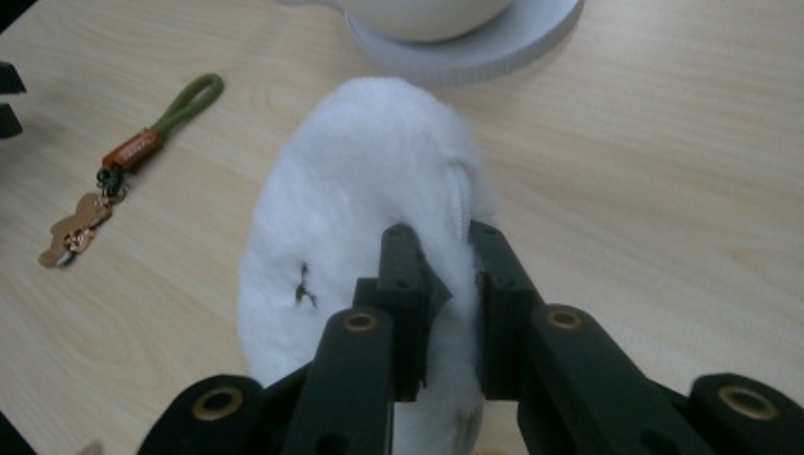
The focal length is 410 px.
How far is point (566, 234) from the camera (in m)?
0.208
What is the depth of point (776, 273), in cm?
17.9
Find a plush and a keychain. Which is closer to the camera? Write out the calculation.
Plush: pixel (327, 203), depth ≈ 11.6 cm
Keychain: pixel (74, 232), depth ≈ 28.5 cm
Compare the depths: 11.6 < 28.5
Closer: plush
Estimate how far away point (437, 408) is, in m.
0.087
